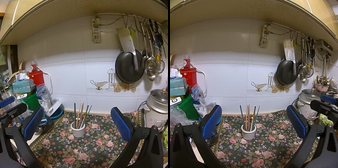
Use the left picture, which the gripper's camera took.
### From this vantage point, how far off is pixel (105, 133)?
~467 millimeters.

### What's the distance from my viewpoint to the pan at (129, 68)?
~442 millimeters.

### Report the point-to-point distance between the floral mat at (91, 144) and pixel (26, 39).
~1181 millimeters.

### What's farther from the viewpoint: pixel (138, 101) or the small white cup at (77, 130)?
Pixel (138, 101).

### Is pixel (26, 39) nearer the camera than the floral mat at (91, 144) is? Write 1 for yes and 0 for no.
0

